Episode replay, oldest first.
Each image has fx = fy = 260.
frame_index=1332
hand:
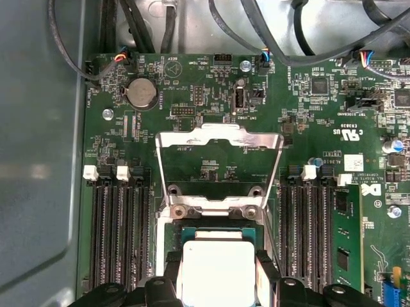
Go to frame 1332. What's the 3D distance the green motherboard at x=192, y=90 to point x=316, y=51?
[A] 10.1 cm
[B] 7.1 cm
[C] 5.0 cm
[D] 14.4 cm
A
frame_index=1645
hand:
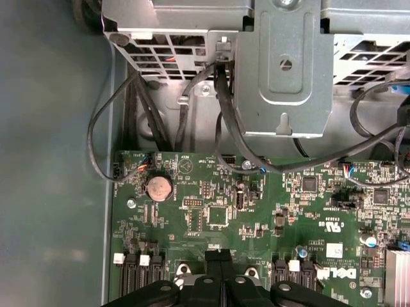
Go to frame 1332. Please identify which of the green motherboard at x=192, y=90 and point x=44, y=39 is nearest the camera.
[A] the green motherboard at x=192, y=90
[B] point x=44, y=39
B
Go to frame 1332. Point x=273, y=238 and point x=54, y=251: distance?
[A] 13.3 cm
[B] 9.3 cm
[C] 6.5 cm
A
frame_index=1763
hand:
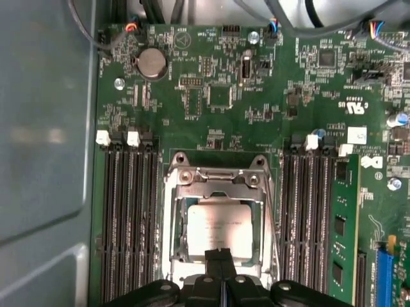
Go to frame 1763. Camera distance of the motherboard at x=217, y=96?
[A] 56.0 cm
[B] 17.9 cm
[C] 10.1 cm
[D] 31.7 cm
B
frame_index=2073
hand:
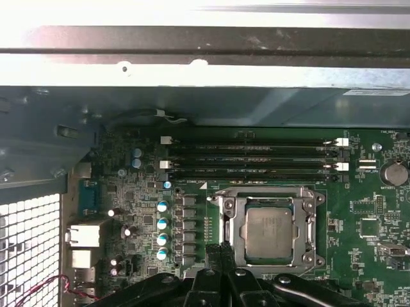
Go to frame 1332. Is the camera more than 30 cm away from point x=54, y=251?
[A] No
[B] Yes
A
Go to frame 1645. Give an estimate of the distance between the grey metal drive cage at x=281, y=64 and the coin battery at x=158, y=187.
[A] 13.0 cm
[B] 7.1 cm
A
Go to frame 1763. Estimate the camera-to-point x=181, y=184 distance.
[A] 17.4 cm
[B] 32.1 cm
A
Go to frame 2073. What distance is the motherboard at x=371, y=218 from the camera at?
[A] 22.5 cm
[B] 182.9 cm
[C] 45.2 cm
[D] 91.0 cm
A
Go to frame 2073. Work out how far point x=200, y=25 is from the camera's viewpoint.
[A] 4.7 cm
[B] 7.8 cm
B
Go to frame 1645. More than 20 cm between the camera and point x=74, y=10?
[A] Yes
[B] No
B
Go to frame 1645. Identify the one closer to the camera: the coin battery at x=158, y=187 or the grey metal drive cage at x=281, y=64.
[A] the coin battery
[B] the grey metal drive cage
B
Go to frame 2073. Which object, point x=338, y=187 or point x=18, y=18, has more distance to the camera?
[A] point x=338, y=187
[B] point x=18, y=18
A
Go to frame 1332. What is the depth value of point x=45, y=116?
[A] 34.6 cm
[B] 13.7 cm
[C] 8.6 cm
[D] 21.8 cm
B
